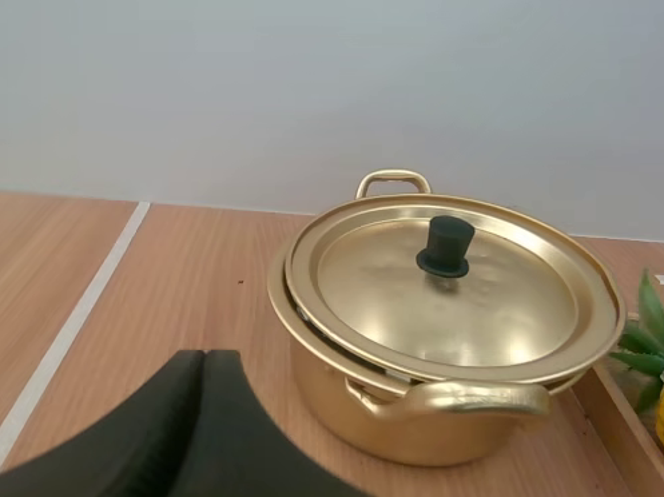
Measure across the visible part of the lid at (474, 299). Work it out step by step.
Real span ≈ 16.4 cm
Edge pixels: (301, 232), (607, 350)
Span in pixels = √((607 - 301)² + (350 - 232)²) = 328 px
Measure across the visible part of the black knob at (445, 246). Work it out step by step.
Real span ≈ 3.3 cm
Edge pixels: (440, 276), (452, 217)
Span in pixels = √((452 - 440)² + (276 - 217)²) = 60 px
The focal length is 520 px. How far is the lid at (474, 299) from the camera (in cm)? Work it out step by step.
Distance = focal length × real span / span in pixels = 520 × 16.4 / 328 = 26.0 cm
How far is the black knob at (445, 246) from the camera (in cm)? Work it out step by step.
Distance = focal length × real span / span in pixels = 520 × 3.3 / 60 = 28.6 cm
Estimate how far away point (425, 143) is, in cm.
44.3
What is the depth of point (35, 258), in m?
0.410
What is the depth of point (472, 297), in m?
0.258
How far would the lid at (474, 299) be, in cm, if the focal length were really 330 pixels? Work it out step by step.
Distance = focal length × real span / span in pixels = 330 × 16.4 / 328 = 16.5 cm
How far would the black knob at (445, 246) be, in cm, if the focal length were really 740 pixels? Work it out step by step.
Distance = focal length × real span / span in pixels = 740 × 3.3 / 60 = 40.7 cm
